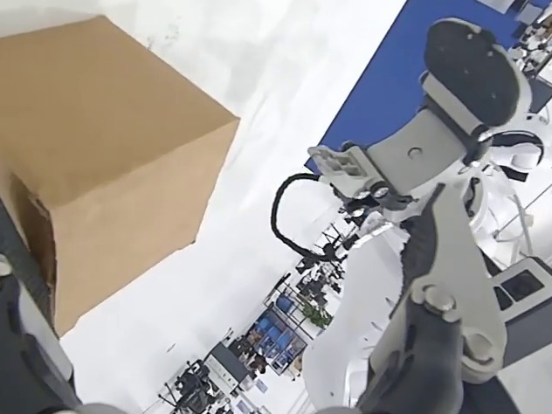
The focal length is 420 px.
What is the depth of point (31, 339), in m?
0.08
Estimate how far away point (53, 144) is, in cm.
12.3
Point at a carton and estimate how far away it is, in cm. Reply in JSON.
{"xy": [81, 136], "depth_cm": 12.8}
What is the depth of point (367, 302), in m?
0.44
